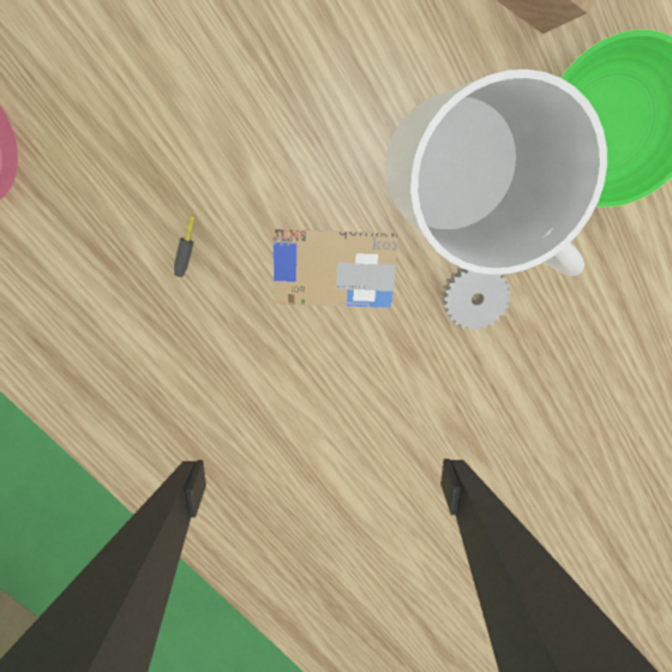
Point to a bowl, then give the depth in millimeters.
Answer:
(630, 109), 300 millimeters

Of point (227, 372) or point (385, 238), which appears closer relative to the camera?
point (385, 238)

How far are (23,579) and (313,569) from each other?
1746 mm

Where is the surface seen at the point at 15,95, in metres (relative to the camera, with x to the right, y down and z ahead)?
(-0.197, -0.148, 0.296)

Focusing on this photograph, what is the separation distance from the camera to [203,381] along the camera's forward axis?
0.37m

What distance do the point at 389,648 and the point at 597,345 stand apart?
0.37 meters

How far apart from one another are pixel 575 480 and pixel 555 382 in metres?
0.10

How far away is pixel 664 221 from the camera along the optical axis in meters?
0.33

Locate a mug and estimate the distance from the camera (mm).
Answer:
[501,172], 313 mm

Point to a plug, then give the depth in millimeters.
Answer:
(184,250), 324 millimeters

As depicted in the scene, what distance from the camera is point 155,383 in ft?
1.23

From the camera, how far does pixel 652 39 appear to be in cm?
27.2

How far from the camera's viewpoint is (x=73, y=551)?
5.358 ft

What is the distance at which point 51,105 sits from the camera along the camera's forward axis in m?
0.30

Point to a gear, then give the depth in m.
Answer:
(477,307), 0.341 m

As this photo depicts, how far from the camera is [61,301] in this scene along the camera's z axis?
0.35 metres

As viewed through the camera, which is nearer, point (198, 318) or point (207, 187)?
point (207, 187)

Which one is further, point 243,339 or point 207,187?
point 243,339

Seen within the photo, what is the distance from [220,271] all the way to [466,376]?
20.2 centimetres

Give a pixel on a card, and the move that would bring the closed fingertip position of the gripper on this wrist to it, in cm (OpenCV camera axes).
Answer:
(334, 268), offset (0.3, -9.5, 17.2)

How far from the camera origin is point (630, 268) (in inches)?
13.52

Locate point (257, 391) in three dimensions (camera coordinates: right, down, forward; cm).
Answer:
(-6.2, 4.4, 37.8)
